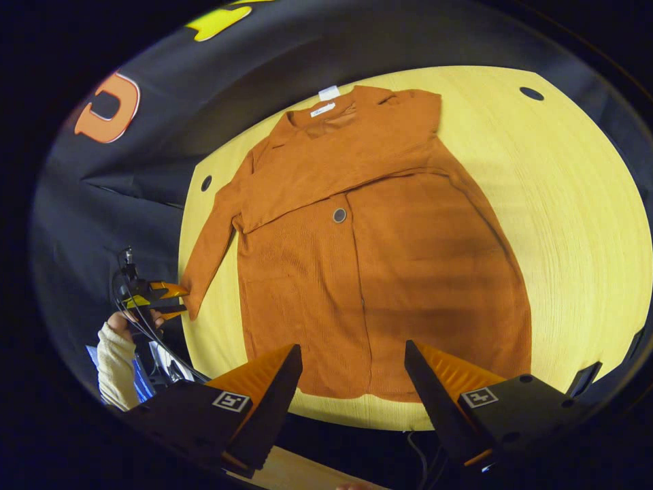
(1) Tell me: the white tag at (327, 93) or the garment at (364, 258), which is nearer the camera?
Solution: The garment is closer.
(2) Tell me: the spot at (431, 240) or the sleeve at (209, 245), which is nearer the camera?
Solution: The spot at (431, 240) is closer.
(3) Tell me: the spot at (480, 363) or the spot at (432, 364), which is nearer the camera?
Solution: The spot at (432, 364) is closer.
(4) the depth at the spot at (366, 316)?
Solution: About 10.3 inches.
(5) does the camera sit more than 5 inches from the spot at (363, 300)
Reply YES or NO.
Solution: YES
